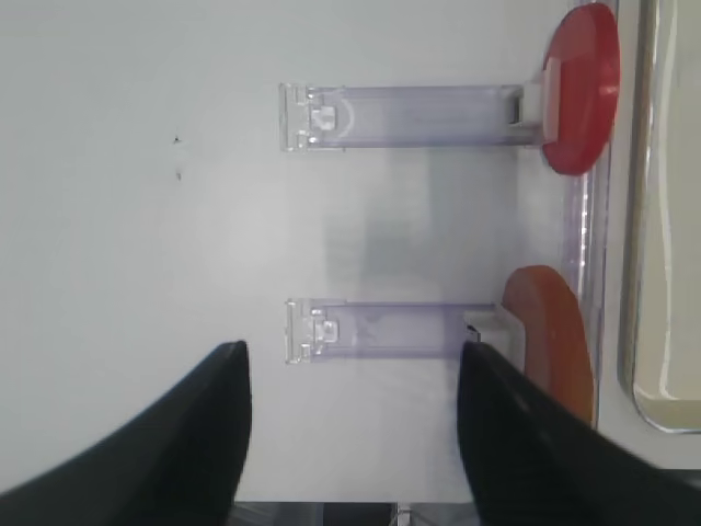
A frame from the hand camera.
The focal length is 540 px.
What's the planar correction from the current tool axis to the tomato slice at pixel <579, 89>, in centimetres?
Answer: Go 10.6 cm right and 4.3 cm up.
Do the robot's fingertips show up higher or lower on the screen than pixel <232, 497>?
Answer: In the photo, the robot's fingertips appear higher than pixel <232, 497>.
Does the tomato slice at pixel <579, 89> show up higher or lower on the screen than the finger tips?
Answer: The tomato slice at pixel <579, 89> is higher in the photo.
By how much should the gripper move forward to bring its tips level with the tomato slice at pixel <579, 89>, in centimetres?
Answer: Looks like 15.5 cm.
